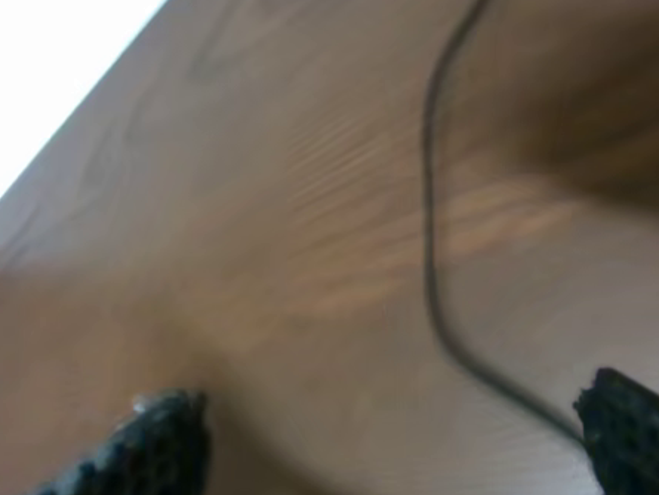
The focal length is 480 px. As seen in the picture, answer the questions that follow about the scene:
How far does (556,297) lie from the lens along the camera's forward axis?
21.3 cm

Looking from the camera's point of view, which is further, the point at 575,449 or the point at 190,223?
the point at 190,223

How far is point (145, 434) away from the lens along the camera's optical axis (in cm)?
8.1

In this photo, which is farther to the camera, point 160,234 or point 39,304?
point 39,304

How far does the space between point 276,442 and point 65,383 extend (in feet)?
1.055

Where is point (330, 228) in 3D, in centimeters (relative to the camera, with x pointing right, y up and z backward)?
(0.2, 1.2, -30.9)

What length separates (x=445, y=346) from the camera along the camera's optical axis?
0.813 ft

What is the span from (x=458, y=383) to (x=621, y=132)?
0.142 meters

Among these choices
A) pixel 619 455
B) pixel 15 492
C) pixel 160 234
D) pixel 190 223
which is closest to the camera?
pixel 619 455

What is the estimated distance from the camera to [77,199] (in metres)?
0.561

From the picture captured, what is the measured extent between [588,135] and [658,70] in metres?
0.038

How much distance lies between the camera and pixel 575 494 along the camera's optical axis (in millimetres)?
198

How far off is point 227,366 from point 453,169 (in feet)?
0.725

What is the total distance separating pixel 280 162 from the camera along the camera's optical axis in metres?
0.348

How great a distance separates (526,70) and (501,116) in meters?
0.025

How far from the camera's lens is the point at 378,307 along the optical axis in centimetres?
27.9

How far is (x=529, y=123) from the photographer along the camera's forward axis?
0.753ft

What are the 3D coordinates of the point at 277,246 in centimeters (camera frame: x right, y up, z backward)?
(-3.5, 0.1, -34.1)

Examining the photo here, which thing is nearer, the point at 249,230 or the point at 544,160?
the point at 544,160

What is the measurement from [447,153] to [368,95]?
7.3 centimetres

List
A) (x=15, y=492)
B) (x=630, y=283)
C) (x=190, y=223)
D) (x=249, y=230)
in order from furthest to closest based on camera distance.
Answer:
(x=15, y=492) > (x=190, y=223) > (x=249, y=230) > (x=630, y=283)

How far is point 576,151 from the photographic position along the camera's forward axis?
213mm

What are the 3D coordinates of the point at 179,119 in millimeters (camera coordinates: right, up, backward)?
(-131, 114, -441)
